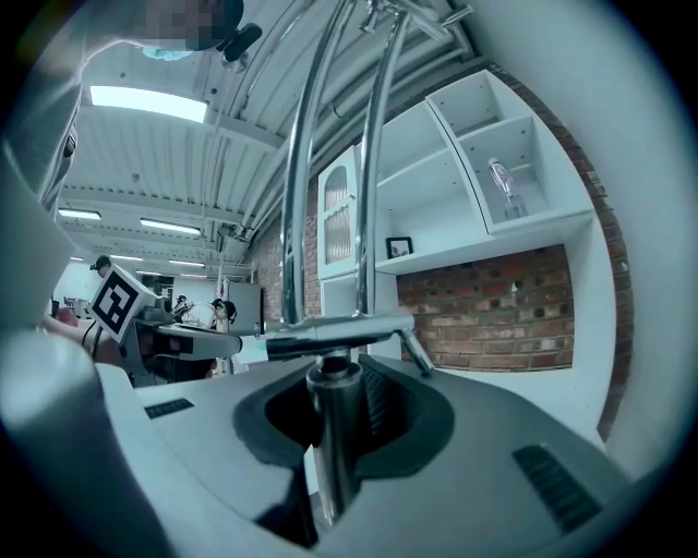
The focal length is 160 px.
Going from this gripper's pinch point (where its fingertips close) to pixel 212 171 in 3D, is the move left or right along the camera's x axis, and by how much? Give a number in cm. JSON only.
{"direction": "left", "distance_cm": 181.6}

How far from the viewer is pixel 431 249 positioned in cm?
44.0

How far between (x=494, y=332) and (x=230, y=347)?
791mm

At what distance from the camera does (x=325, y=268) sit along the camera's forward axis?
760 mm

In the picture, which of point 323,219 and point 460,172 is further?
point 323,219

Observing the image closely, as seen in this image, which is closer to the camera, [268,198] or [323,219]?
[323,219]

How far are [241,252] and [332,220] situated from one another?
3.653 metres

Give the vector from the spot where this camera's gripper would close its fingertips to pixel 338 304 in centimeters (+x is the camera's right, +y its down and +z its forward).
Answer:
(-5.2, 9.0, 72.0)

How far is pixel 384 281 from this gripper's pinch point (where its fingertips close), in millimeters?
592

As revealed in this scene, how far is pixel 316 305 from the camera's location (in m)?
1.349

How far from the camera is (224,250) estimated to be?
3254mm

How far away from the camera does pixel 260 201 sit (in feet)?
6.752

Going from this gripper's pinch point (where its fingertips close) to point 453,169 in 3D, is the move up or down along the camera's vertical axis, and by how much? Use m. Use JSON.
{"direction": "up", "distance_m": 0.435}

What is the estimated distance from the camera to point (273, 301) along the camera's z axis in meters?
2.112

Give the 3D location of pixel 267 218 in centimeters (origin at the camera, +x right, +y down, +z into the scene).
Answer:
(-138.4, -97.4, 252.5)

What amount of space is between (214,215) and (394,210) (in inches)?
124.22

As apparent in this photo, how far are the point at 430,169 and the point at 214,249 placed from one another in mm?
4334

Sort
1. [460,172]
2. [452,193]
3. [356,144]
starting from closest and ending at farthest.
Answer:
[460,172] → [452,193] → [356,144]

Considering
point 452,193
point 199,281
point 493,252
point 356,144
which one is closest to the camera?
point 493,252

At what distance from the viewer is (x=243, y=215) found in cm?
272.2

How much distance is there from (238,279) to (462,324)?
3583mm

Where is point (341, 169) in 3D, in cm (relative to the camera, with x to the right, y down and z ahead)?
(-4.2, -54.4, 75.4)

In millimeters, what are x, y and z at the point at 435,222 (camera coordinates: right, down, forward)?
(369, -232, 650)

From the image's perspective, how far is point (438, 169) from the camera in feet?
1.584

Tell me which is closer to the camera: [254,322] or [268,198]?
[268,198]

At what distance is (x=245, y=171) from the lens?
5.833 feet

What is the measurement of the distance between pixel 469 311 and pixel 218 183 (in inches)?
122.12
